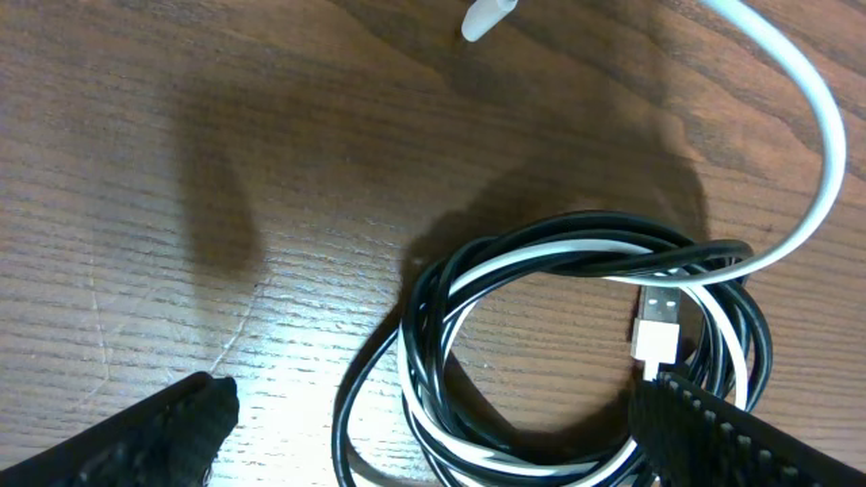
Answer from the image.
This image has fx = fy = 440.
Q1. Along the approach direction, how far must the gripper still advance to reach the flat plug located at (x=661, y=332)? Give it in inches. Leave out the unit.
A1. 1.9

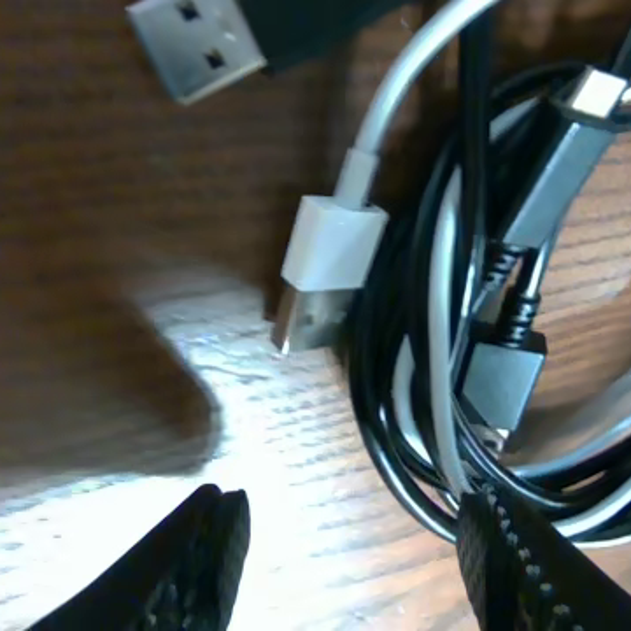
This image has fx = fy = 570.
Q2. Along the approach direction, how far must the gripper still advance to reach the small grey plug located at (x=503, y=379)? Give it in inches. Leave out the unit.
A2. 0.8

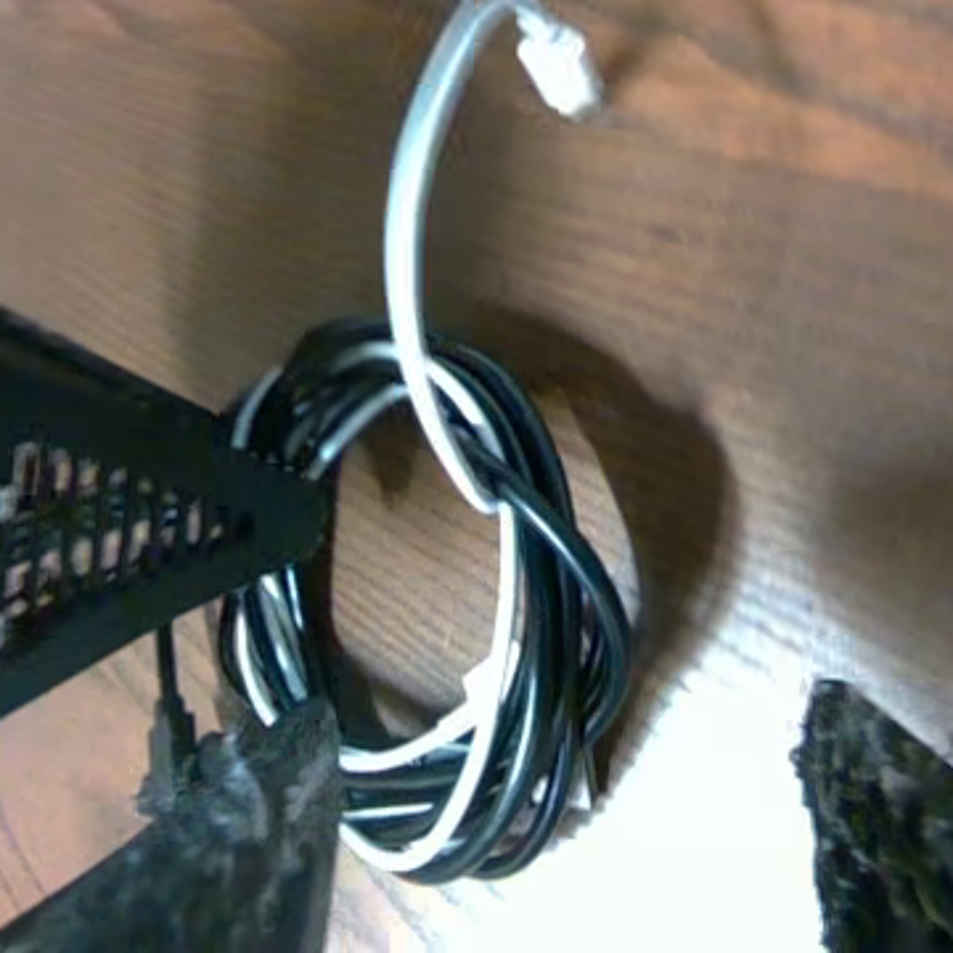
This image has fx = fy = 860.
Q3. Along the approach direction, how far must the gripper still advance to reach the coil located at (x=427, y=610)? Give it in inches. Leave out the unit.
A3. 3.4

